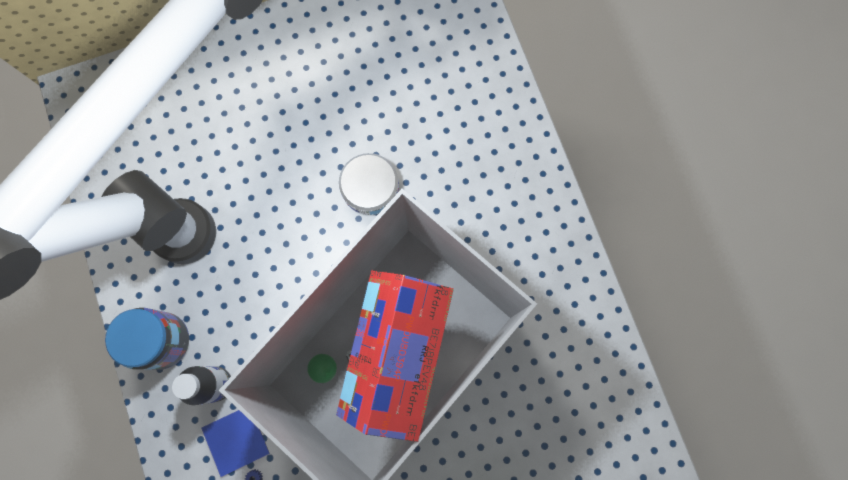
- Find the depth of the box near 394,356. In cm, please. Reply in plain English.
- Roughly 72.5 centimetres.
- Which sits closer to the camera, the can near 368,183 or the spot at pixel 239,390, in this frame? Reply in plain English.
- The spot at pixel 239,390 is nearer.
- I need to know if the ball near 322,368 is closer than 200 centimetres to the camera. Write 1 for yes and 0 for no.
- 1
- Depth of the tile near 234,442 from the viewer in cm? Reply in plain English.
- That's 95.3 centimetres.
- Estimate how far from the lens the spot at pixel 384,329 is. In cm, please. Reply in plain English.
- Roughly 73.4 centimetres from the viewpoint.
